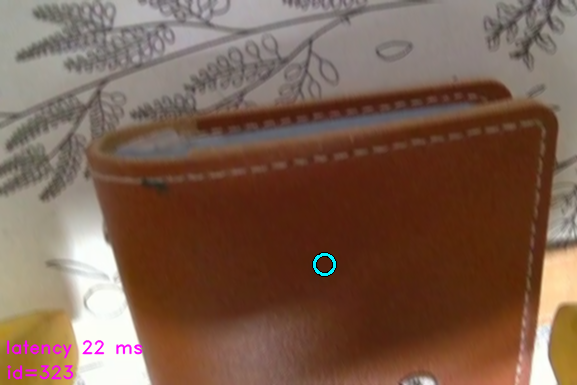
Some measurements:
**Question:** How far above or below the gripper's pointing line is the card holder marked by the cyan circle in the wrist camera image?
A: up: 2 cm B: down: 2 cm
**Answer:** A

